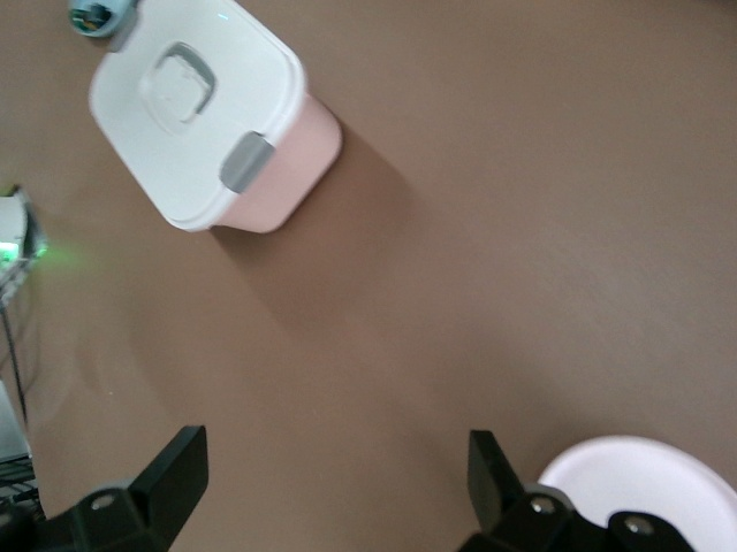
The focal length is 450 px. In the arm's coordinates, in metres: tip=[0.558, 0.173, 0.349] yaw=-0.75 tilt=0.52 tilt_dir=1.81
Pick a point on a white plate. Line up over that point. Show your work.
White plate: at (607, 474)
Where the gripper would land: (500, 377)
Error right in the image ≈ 0.096 m
Error up in the image ≈ -0.090 m
Image right, in the arm's axes = (cos(yaw), sin(yaw)) = (cos(-0.75), sin(-0.75)) = (0.732, -0.682)
Image up, in the arm's axes = (-sin(yaw), cos(yaw)) = (0.682, 0.732)
Move = error right × image right + error up × image up = 0.096 × (0.732, -0.682) + (-0.090) × (0.682, 0.732) = (0.009, -0.131) m
New position = tip + move = (0.558, 0.173) + (0.009, -0.131) = (0.567, 0.042) m
Length of the move = √(0.009² + (-0.131)²) = 0.131 m
Lined up before the move (within 0.02 m)? 0.131 ≥ 0.02, so no
